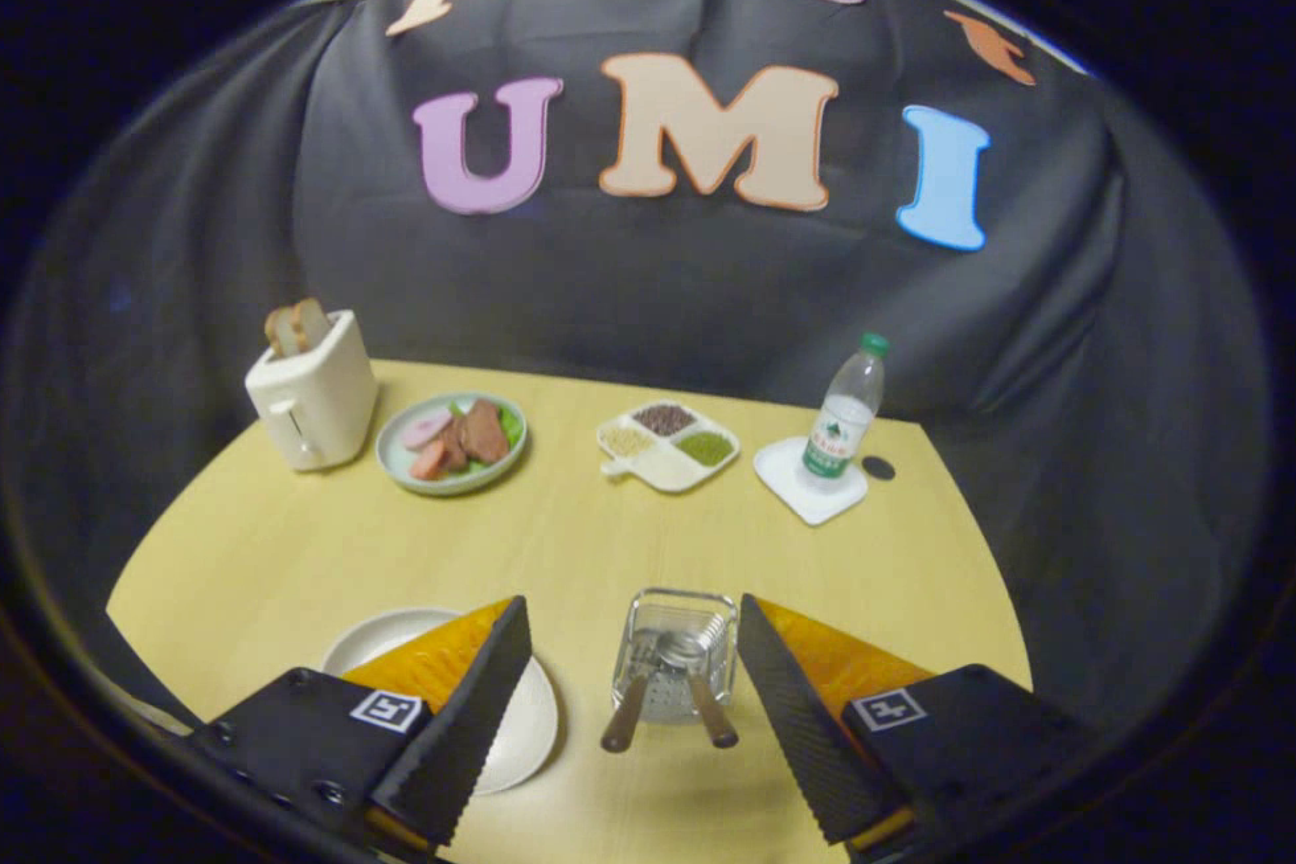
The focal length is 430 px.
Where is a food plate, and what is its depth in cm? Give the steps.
Location: (659, 463)
Edge pixels: (599, 426), (729, 463)
Size in pixels = sqrt((729 - 599)^2 + (463 - 426)^2) = 135 px
True size ≈ 17.4 cm
Distance = focal length * true size / size in pixels = 430 * 17.4 / 135 = 55.4 cm
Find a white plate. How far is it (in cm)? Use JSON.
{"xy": [524, 738], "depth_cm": 23.6}
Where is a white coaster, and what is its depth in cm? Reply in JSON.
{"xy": [817, 503], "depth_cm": 46.3}
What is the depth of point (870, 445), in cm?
55.5
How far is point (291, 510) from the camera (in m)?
0.407
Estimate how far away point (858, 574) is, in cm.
38.6
